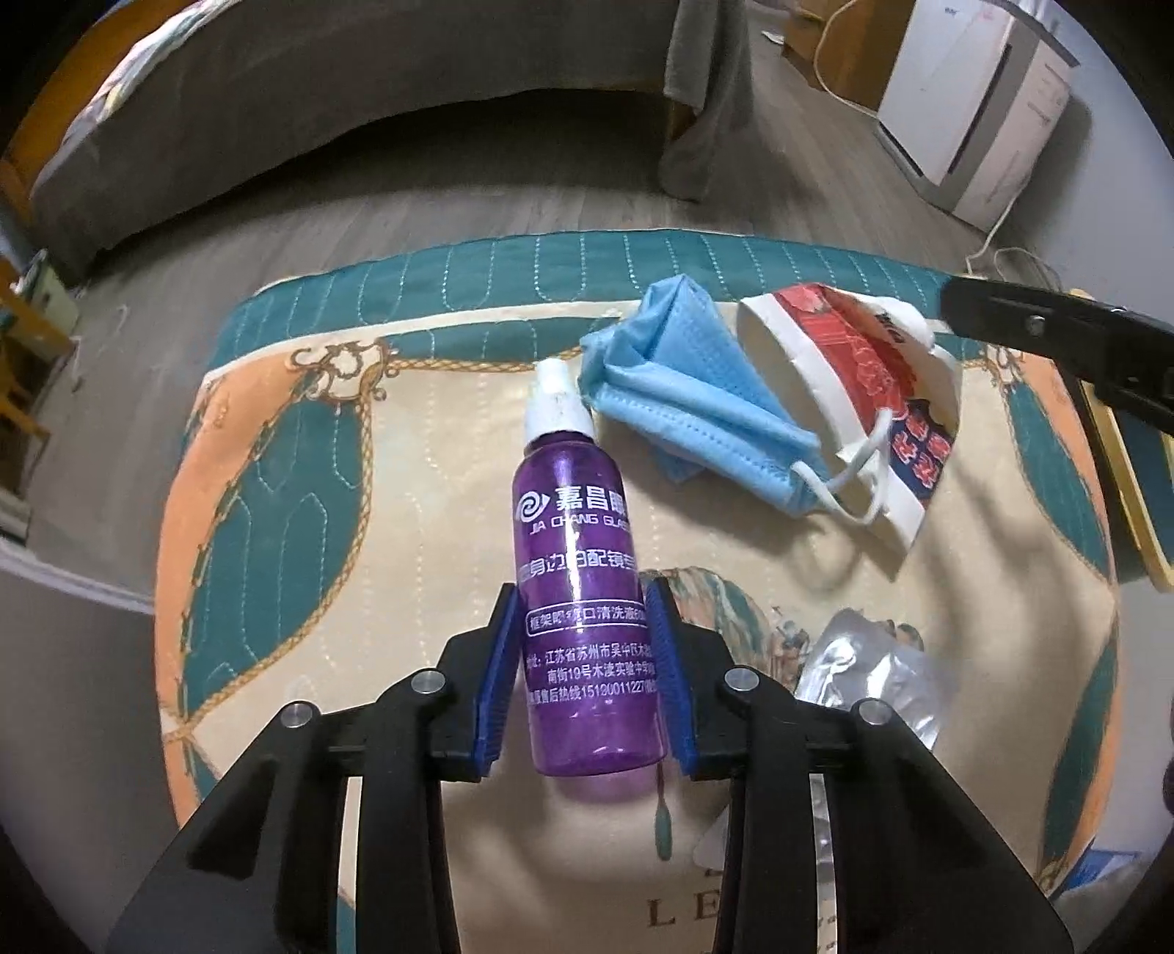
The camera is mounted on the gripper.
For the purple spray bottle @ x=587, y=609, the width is 2.9 centimeters.
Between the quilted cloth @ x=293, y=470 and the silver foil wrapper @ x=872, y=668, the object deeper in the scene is the quilted cloth.
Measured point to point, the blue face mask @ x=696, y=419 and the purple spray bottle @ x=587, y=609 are 6.4 centimeters apart.
